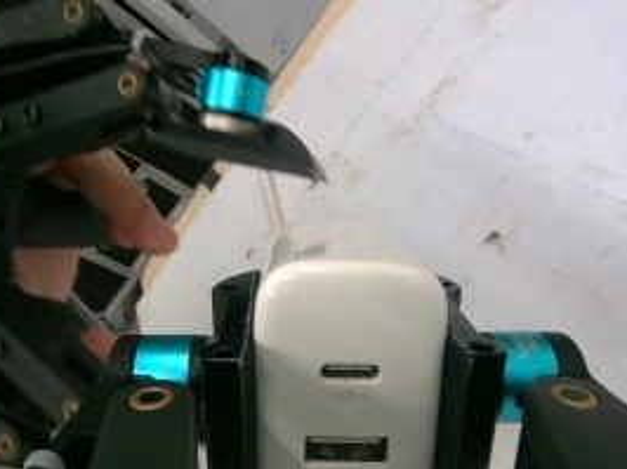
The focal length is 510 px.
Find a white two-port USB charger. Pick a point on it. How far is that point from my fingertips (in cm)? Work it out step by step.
Where the fingertips would meet: at (317, 321), depth ≈ 11.2 cm
White two-port USB charger: at (347, 314), depth ≈ 8.1 cm
Ahead = object depth − fingertip depth = 8.1 − 11.2 = -3.1 cm
Right of the fingertips ≈ 0.2 cm
Down from the fingertips ≈ -0.3 cm
Distance = √(ahead² + right² + down²) = √((-3.1)² + 0.2² + (-0.3)²) = 3.1 cm
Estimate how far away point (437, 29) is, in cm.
34.7
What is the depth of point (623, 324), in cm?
18.8
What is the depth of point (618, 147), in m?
0.217
